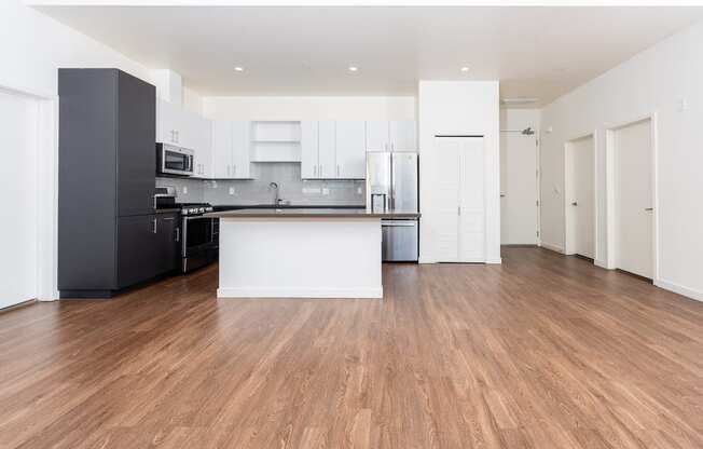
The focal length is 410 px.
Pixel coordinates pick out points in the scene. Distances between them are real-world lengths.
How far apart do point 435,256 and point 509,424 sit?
4.65 m

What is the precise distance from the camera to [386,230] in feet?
21.1

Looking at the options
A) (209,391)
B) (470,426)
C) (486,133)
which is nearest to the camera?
(470,426)

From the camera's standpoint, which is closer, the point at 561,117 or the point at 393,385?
the point at 393,385

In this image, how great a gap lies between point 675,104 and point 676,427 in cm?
393

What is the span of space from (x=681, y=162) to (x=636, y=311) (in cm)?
181

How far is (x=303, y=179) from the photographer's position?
7.17 meters

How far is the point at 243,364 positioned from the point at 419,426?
1156 mm

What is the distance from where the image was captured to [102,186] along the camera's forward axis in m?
4.06

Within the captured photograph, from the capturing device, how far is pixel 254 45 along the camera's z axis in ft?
15.7

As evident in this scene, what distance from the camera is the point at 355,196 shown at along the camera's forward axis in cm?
722

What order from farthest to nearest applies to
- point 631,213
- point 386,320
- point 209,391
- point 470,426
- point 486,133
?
1. point 486,133
2. point 631,213
3. point 386,320
4. point 209,391
5. point 470,426

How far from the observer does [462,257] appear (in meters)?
6.35

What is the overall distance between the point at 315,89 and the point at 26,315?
488 centimetres

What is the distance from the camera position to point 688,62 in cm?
417

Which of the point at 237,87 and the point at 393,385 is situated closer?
the point at 393,385

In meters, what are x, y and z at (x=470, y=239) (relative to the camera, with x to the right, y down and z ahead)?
(1.83, 0.22, 6.33)

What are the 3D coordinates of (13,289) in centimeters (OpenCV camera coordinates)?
(-309, 60, 377)

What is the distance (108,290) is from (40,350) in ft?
4.97

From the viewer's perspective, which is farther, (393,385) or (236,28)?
(236,28)

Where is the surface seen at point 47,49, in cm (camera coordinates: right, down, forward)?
(-295, -171, 402)

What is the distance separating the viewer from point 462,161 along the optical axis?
6305 mm

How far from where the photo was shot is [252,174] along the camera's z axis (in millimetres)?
7086
